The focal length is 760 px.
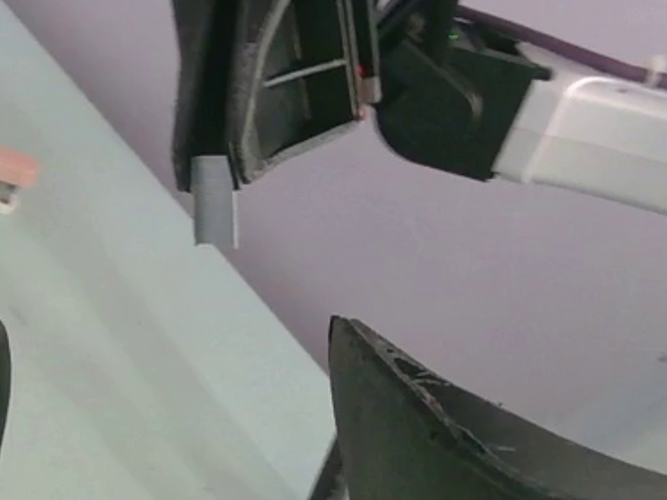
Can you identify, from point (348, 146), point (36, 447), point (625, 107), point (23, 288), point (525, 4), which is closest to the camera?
point (625, 107)

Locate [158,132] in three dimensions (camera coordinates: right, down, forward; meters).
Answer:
(-0.200, -0.134, 0.847)

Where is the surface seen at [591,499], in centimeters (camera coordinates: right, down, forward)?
(2.1, 2.1, 6.9)

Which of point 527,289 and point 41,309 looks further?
point 527,289

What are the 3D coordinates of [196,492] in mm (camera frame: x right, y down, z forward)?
(-101, 176, 547)

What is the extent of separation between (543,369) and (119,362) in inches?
18.43

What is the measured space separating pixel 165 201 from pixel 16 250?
0.26m

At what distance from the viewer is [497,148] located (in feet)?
1.22

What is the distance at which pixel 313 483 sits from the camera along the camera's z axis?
2.223ft

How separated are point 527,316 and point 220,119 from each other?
66.1 centimetres

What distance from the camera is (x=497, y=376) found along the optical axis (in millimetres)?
859

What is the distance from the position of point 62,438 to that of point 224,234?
32.2 cm

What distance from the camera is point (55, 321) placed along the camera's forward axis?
1.757ft

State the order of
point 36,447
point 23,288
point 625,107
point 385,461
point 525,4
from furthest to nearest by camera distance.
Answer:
point 525,4 → point 23,288 → point 36,447 → point 625,107 → point 385,461

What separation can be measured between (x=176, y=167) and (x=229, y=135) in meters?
0.02

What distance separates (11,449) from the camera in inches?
17.09

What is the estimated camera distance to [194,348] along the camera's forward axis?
660 mm

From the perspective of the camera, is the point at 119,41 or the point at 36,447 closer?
the point at 36,447

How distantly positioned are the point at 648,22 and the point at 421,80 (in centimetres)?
46.5

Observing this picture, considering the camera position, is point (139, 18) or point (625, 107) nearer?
point (625, 107)

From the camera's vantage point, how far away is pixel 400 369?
11.5 centimetres

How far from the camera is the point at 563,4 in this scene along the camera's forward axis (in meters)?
0.74

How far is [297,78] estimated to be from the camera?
0.26m
